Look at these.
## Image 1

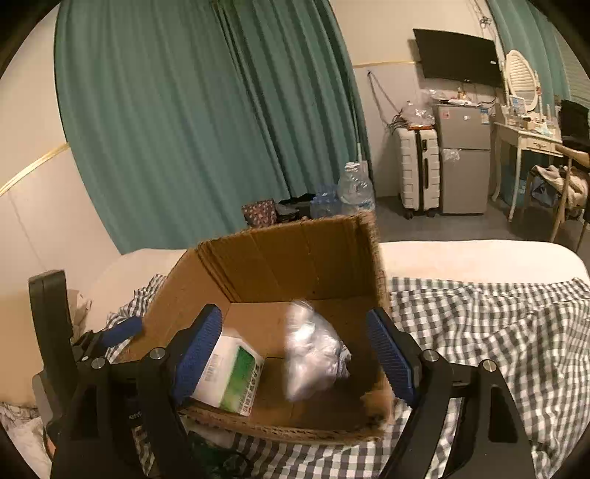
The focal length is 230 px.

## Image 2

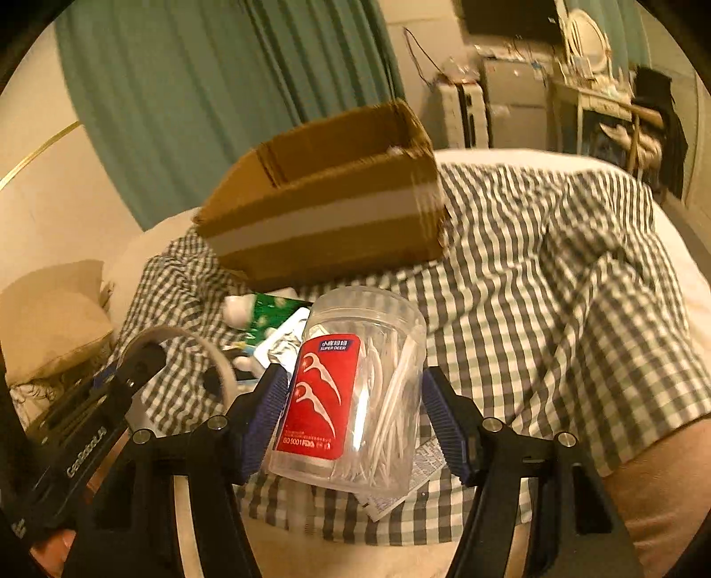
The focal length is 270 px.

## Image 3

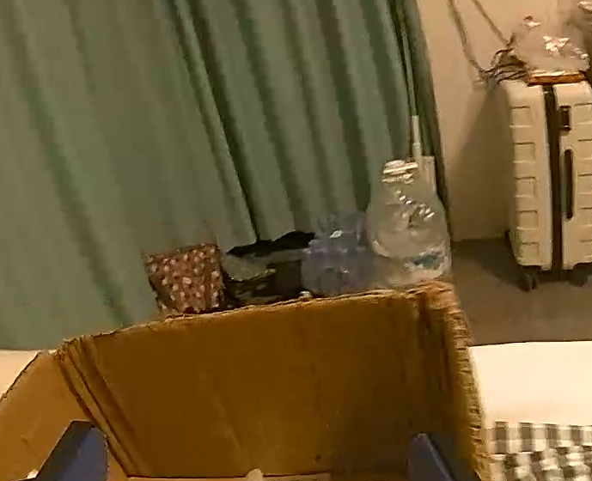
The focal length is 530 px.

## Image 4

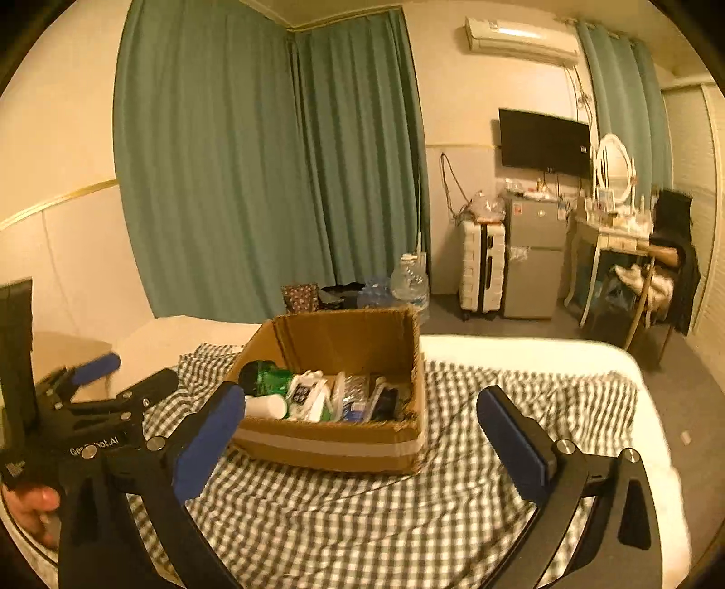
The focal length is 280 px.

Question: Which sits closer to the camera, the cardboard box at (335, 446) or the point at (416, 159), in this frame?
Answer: The cardboard box at (335, 446).

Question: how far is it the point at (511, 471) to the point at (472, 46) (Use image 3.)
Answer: Approximately 1713 mm.

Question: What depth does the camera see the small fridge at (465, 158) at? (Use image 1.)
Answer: Approximately 1104 mm.

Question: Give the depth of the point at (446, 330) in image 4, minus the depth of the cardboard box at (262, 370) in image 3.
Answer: 1434 mm.

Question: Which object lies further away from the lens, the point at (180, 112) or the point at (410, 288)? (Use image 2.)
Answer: The point at (180, 112).

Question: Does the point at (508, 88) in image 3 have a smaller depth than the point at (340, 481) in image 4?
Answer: No.

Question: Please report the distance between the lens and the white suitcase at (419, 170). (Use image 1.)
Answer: Approximately 1283 mm.

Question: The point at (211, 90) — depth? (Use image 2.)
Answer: Approximately 1004 mm.

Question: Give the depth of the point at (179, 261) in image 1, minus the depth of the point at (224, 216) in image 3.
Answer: -1889 mm.

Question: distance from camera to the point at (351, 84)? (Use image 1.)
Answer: Approximately 1415 mm.

